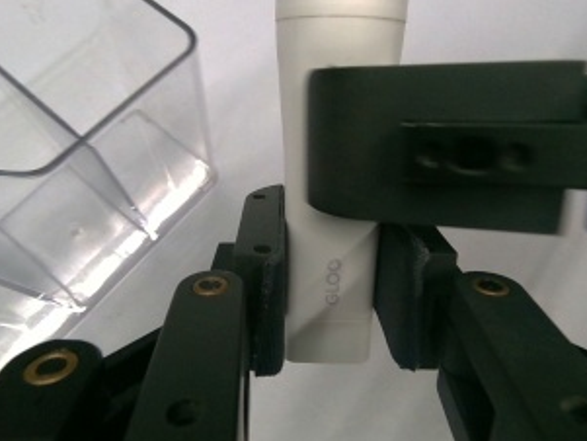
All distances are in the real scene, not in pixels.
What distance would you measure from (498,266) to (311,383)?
0.338 feet

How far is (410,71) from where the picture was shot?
5.2 cm

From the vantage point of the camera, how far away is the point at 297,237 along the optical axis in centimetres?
9.4

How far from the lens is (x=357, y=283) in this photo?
9.6cm

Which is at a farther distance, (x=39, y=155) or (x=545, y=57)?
(x=545, y=57)

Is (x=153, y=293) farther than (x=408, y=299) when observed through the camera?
Yes

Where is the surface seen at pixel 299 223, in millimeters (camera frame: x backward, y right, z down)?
(-93, 1, 1)

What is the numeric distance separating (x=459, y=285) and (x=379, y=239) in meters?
0.025

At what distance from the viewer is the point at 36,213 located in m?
0.109

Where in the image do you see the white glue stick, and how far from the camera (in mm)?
[342, 32], 73 mm

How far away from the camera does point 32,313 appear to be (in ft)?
0.477

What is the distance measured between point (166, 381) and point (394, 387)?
146 millimetres

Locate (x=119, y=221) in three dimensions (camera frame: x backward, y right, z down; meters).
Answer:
(-0.150, -0.061, 0.000)

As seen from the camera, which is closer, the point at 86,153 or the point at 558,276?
the point at 86,153

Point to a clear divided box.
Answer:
(30, 207)

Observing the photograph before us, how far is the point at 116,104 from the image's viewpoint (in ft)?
0.688

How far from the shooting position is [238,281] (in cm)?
7.4

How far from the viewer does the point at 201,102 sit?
14.3 centimetres
